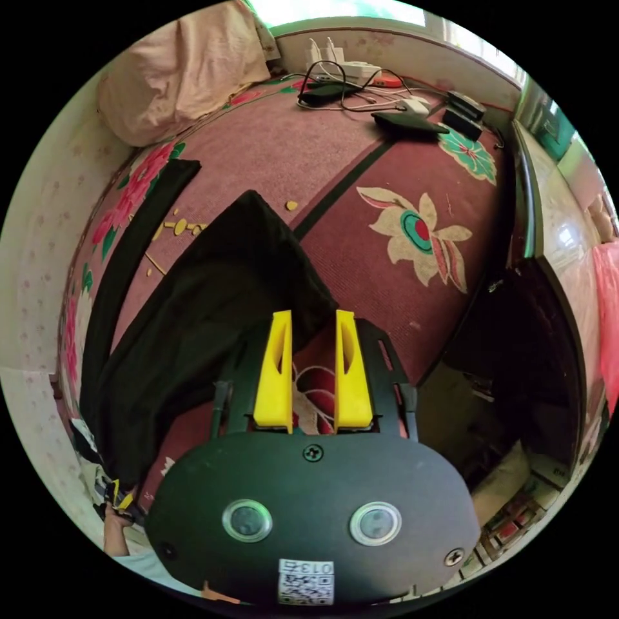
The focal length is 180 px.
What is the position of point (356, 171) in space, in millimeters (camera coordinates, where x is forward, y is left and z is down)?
(205, -62, -199)

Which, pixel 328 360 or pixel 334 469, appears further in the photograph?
pixel 328 360

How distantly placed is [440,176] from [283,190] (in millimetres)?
242

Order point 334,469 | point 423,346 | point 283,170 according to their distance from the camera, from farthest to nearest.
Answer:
1. point 283,170
2. point 423,346
3. point 334,469

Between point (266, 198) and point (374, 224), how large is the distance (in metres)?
0.15

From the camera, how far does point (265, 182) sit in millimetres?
227

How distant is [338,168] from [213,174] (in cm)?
24.0

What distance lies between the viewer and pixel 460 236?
179mm

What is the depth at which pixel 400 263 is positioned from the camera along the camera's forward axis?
7.41 inches

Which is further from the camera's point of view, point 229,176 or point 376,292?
point 229,176

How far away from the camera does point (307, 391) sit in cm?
18.8

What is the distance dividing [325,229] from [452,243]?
0.17 meters

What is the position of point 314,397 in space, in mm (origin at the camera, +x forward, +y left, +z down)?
(187, -3, 91)

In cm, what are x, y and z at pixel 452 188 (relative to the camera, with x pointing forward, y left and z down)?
(18.4, -21.2, -18.9)

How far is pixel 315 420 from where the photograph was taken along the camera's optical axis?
0.604 feet

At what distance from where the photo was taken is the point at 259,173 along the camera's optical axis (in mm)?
232

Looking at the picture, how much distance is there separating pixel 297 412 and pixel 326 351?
0.08m

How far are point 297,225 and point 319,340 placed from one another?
140 mm

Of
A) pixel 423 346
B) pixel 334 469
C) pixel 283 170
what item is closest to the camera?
pixel 334 469

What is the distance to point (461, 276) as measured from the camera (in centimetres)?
17.7

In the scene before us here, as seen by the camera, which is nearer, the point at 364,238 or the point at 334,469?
the point at 334,469

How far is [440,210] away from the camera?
184mm

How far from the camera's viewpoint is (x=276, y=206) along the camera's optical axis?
0.22m
